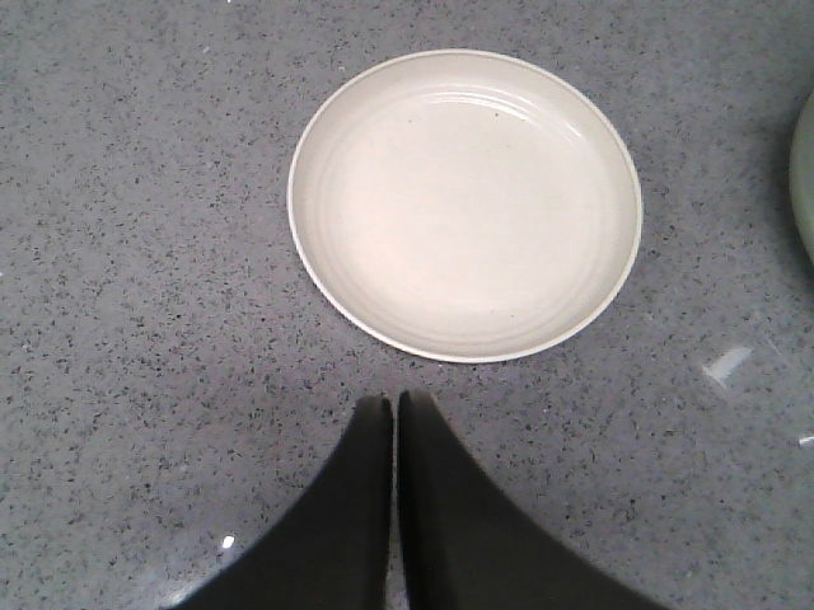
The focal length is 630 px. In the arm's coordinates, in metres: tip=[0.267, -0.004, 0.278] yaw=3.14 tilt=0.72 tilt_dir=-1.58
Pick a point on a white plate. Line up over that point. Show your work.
White plate: pixel (464, 197)
Going straight down, the gripper lands at: (379, 481)
Error right in the picture ≈ 0.049 m
Error up in the picture ≈ 0.158 m
Picture right, in the arm's axes = (cos(yaw), sin(yaw)) = (cos(3.14), sin(3.14)) = (-1.000, 0.002)
Picture up, in the arm's axes = (-sin(yaw), cos(yaw)) = (-0.002, -1.000)
Move = error right * picture right + error up * picture up = 0.049 * (-1.000, 0.002) + 0.158 * (-0.002, -1.000) = (-0.049, -0.158) m
Goal = tip + move = (0.267, -0.004) + (-0.049, -0.158) = (0.218, -0.162) m
Length of the move = sqrt((-0.049)^2 + (-0.158)^2) = 0.165 m
Lined up to begin with (within 0.02 m)? 0.165 >= 0.02, so no
